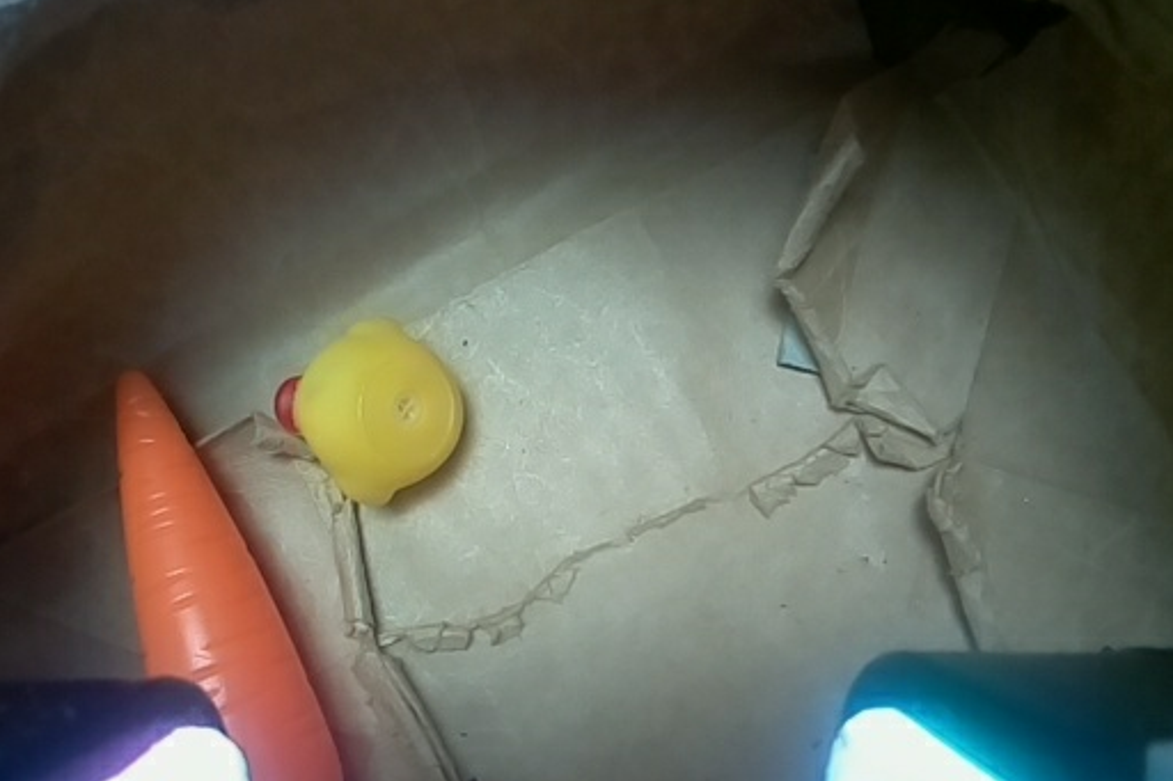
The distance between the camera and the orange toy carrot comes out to 0.138 m.
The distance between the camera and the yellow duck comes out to 0.141 m.
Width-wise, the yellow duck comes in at 0.030 m.
